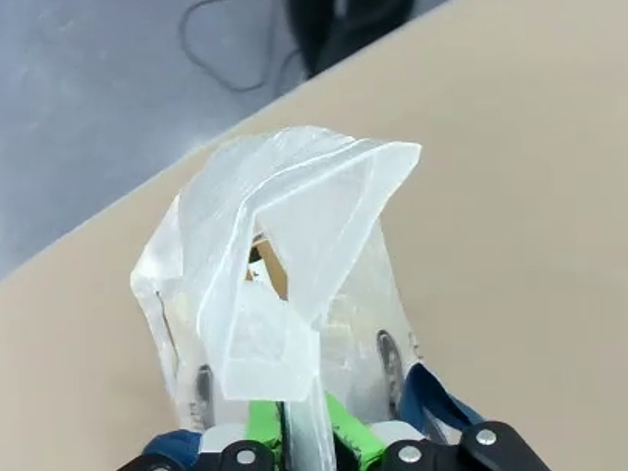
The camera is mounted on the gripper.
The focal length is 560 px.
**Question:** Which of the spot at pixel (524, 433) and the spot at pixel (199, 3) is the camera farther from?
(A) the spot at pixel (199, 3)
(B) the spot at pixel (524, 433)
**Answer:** A

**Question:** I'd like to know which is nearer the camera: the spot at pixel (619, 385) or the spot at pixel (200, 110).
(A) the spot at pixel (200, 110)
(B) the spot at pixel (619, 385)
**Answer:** B

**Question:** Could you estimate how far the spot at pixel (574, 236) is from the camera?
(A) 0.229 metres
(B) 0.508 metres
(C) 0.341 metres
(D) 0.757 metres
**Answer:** B

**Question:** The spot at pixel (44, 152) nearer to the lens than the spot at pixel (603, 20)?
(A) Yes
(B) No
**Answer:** B

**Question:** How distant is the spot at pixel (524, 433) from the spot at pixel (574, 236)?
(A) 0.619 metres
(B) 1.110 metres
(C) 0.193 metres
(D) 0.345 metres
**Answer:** C

